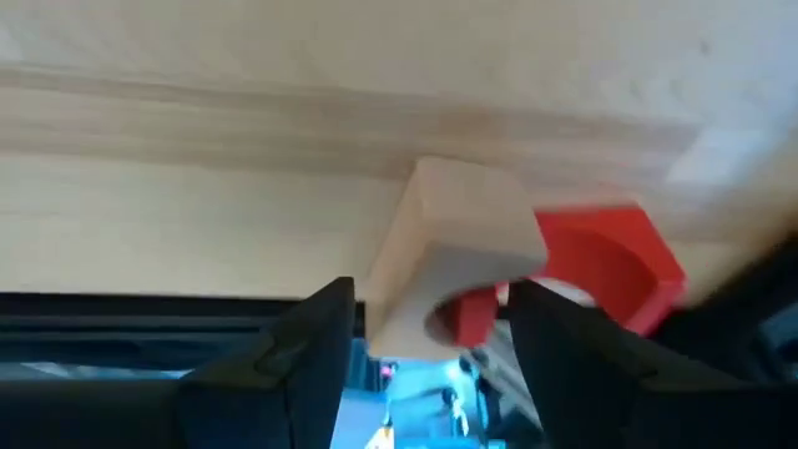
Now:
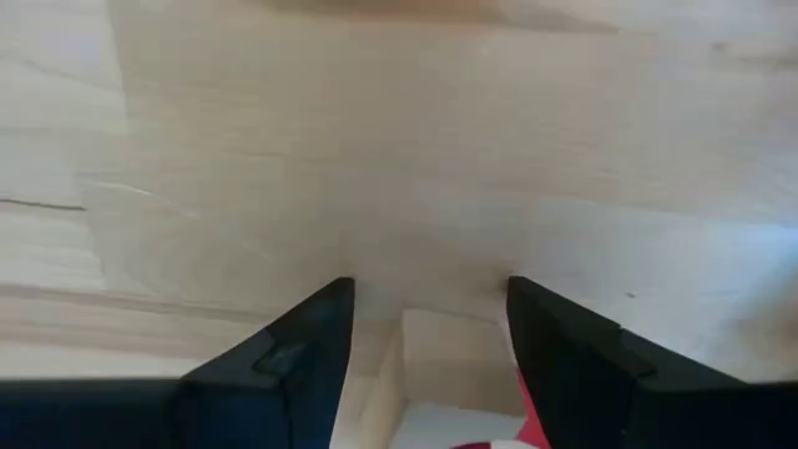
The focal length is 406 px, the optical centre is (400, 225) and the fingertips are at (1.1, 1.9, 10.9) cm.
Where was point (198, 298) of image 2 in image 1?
[141, 71]
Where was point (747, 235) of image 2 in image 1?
out of view
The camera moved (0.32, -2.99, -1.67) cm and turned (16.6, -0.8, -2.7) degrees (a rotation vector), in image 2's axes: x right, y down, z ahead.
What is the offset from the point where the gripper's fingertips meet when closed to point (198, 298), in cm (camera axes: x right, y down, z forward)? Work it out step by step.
In image 1: (141, 71)
Lens distortion: small
Corrected for the turn = (141, 71) rotated by (-16.6, 0.8, 2.7) degrees = (170, 185)
Disparity in y = 185 - 298 = -113 px
Pixels from centre = 185 - 225 = -40 px
Depth = (focal length · move down - pixels from centre · move ahead) / disparity = (406 · (-2.99) - (-40) · (-1.67)) / (-113) = (-1213.94 - 66.8) / (-113) = -1280.74 / (-113) = 11.3 cm
Right of the camera = (x - centre x) · depth / focal length = (198 - 400) · 11.3 / 406 = -5.6 cm
Down from the camera = (y - centre y) · depth / focal length = (298 - 225) · 11.3 / 406 = 2.0 cm
From the fingertips = (right, down, depth) - fingertips = (-5.6, 2.0, 11.3) - (1.1, 1.9, 10.9) = (-6.7, 0.1, 0.4) cm
Between the fingers? no
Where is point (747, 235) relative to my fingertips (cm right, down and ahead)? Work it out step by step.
In image 1: out of view, so can't triangulate
Depth ≈ 10.1 cm
Right of the camera ≈ 8.8 cm
Down from the camera ≈ 0.2 cm
From the fingertips = (right, down, depth) - fingertips = (8.8, 0.2, 10.1) - (1.1, 1.9, 10.9) = (7.7, -1.7, -0.8) cm
Between the fingers? no
